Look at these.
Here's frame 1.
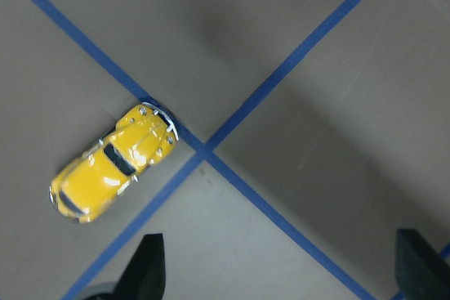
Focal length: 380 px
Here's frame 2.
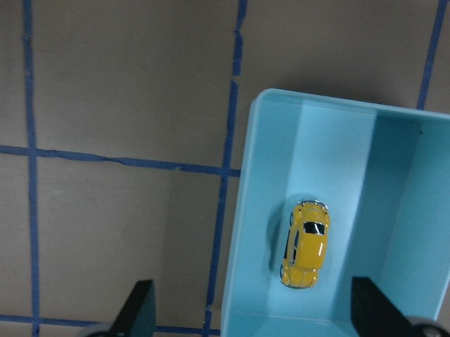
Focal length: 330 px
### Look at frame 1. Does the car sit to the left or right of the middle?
Left

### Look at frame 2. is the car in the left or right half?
Right

